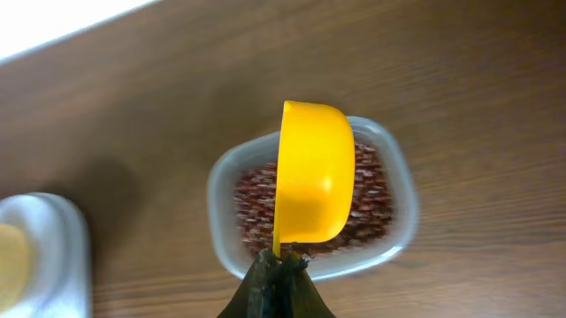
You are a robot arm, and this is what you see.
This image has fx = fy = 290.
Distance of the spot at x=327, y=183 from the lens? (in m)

0.106 meters.

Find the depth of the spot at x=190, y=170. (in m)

0.340 meters.

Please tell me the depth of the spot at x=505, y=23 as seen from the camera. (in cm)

29.6 centimeters.

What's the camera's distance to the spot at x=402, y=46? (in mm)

317 millimeters.

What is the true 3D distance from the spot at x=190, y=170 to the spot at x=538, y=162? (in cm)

35.0 centimeters.

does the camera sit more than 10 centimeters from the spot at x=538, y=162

Yep.

